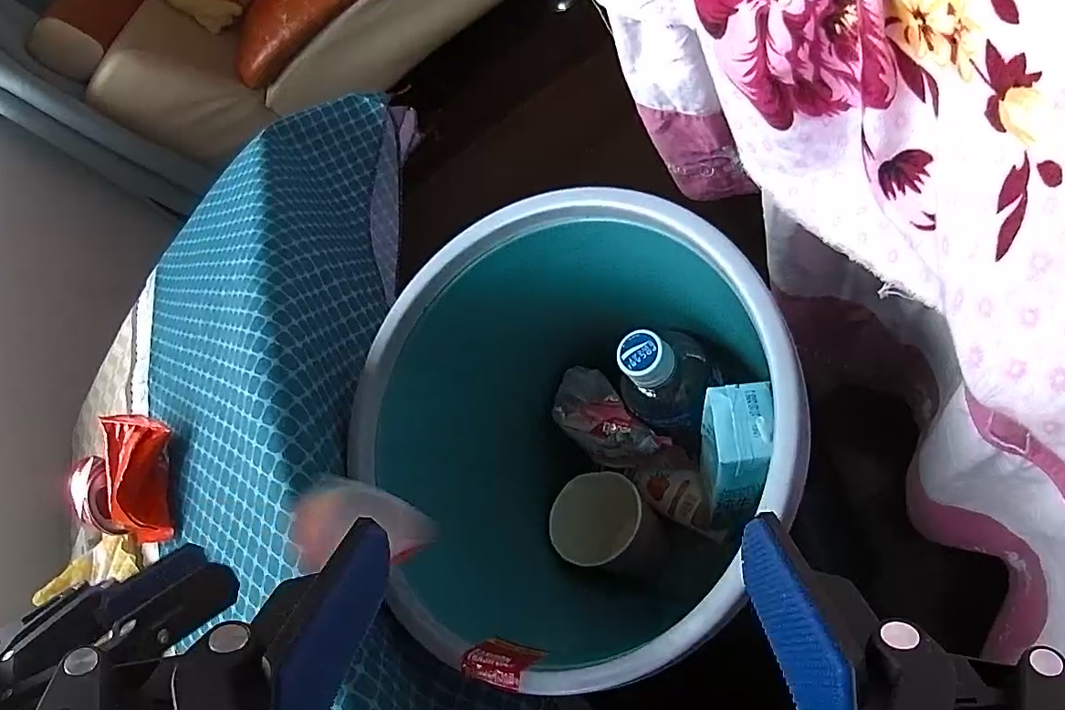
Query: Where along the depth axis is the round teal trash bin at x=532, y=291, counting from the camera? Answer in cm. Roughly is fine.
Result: Depth: 33 cm.
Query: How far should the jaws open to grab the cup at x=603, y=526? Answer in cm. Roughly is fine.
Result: I'd put it at 9 cm.
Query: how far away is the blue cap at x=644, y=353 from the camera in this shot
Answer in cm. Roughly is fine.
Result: Depth: 33 cm.
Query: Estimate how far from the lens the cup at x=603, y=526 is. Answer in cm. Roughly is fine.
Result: 39 cm from the camera.
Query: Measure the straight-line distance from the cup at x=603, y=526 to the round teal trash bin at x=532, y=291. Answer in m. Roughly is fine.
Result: Straight line: 0.17 m.
